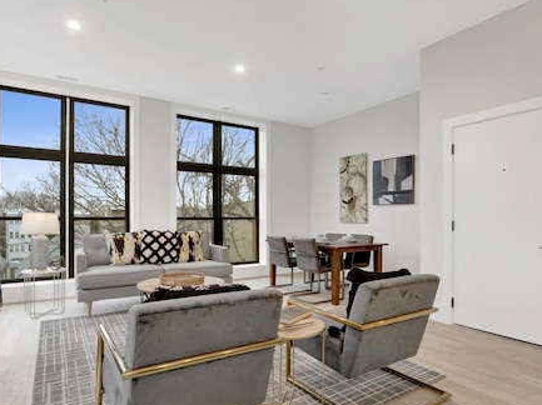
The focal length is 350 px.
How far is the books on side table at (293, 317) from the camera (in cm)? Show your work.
Opposite edges: (279, 320), (311, 314)
Actual span: about 18.5 cm
Span in pixels = sqrt((311 - 279)^2 + (320 - 314)^2) = 33 px
Depth = focal length * actual span / span in pixels = 350 * 18.5 / 33 = 196.2 cm
